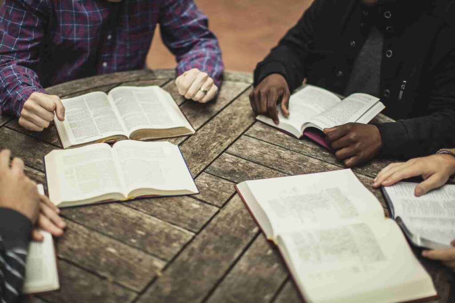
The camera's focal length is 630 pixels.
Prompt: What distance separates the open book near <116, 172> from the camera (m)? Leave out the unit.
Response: 1.29

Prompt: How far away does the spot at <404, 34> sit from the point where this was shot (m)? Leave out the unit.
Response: 1.58

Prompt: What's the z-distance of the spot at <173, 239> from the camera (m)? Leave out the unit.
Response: 1.19

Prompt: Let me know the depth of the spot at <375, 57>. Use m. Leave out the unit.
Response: 1.66

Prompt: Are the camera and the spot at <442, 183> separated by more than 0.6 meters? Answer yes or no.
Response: Yes.

